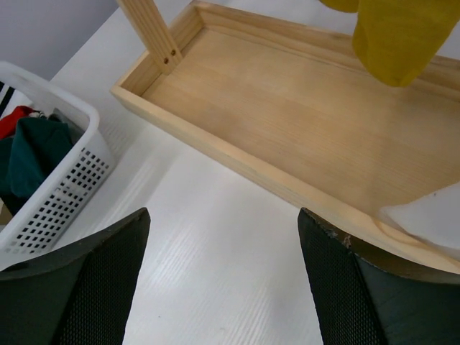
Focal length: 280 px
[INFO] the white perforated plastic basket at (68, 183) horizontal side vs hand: left
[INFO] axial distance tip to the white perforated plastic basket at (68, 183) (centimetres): 15.8
